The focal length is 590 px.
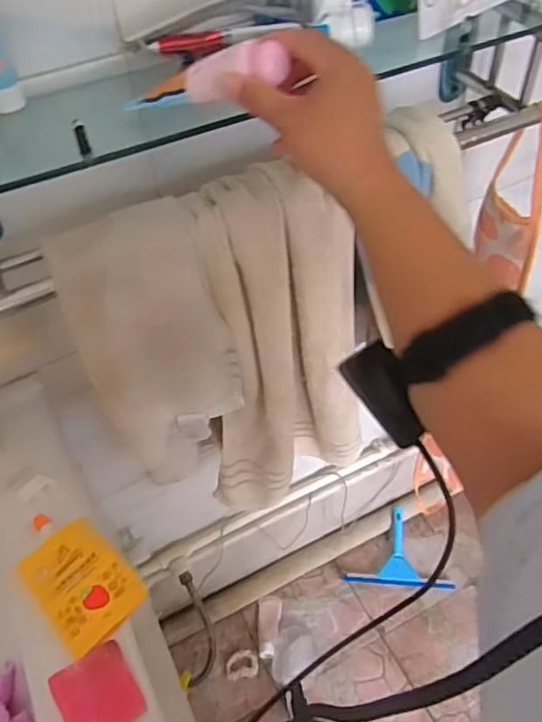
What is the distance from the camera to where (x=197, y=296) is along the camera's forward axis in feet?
1.724

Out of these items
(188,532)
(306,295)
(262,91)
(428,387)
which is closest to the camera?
(428,387)

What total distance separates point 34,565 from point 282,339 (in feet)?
1.020

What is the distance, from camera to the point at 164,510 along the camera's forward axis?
1.044 metres

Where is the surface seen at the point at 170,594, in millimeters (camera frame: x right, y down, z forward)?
(-202, 469, 1185)

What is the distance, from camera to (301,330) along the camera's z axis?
63.3 centimetres

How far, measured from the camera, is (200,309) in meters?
0.534

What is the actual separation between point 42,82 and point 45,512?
15.30 inches

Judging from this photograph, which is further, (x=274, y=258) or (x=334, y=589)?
(x=334, y=589)

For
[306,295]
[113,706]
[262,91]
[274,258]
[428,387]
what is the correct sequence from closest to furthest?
[428,387]
[262,91]
[113,706]
[274,258]
[306,295]

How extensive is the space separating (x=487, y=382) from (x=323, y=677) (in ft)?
3.585

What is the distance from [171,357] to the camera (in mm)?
554

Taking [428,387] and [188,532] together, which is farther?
[188,532]

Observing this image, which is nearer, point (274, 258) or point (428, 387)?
point (428, 387)

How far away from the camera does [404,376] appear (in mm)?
350

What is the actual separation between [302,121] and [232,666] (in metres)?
1.185

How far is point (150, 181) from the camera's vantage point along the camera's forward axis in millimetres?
593

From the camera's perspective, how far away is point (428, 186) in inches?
21.63

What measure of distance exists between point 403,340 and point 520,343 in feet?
0.213

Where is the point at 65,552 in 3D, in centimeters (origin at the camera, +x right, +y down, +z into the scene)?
(-18.6, 17.3, 53.4)

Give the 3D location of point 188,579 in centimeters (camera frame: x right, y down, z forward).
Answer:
(-14.6, 39.0, 105.4)

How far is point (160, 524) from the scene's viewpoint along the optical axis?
1046 mm

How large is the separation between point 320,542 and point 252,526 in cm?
29.7
